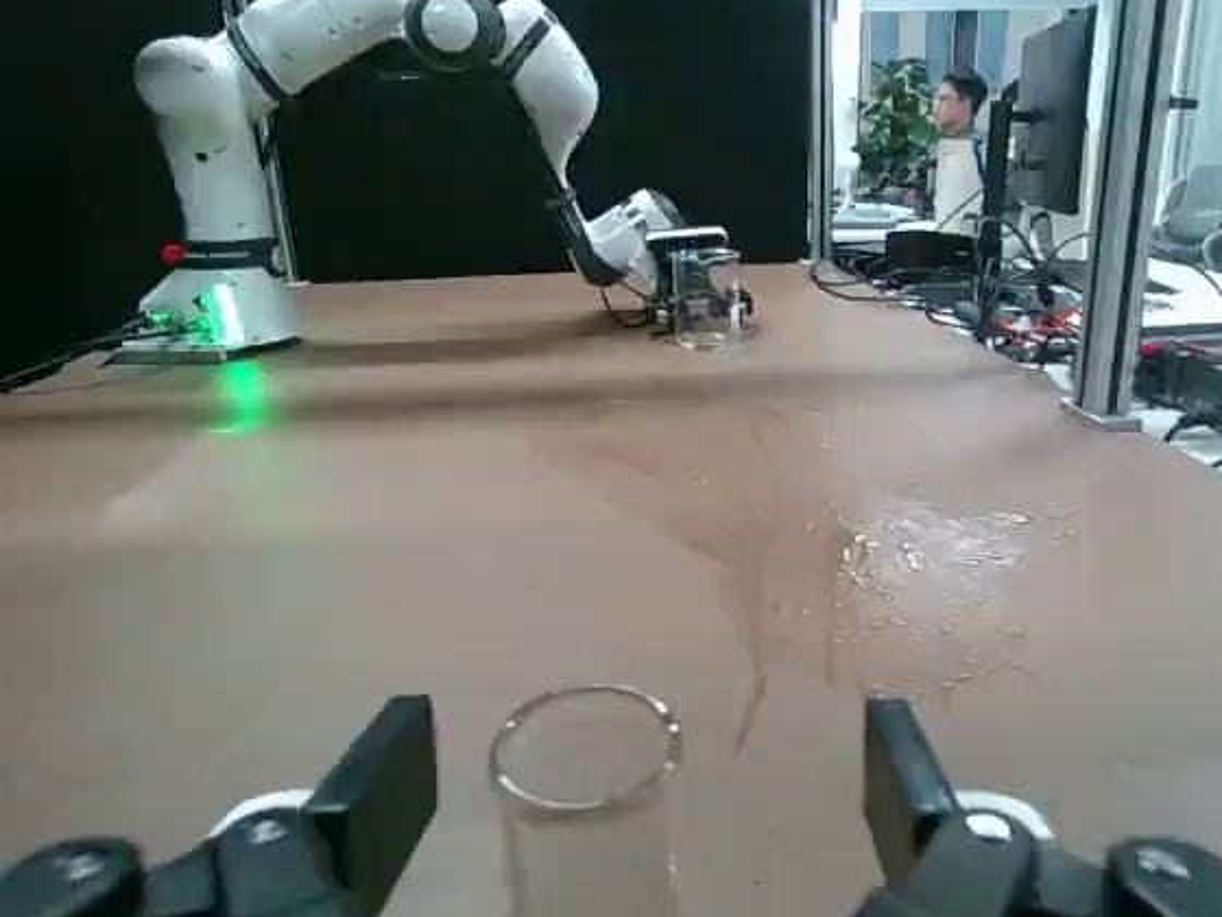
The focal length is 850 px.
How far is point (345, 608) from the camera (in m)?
0.49
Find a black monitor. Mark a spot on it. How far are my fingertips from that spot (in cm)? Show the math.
Where the fingertips would meet: at (655, 714), depth ~ 15.6 cm
Black monitor: at (1055, 75), depth ~ 147.8 cm
Ahead = object depth - fingertip depth = 147.8 - 15.6 = 132.2 cm
Right of the fingertips ~ 63.1 cm
Down from the fingertips ~ -65.9 cm
Total distance = sqrt(ahead**2 + right**2 + down**2) = sqrt(132.2**2 + 63.1**2 + (-65.9)**2) = 160.6 cm
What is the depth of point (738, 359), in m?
1.05
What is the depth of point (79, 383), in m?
1.02
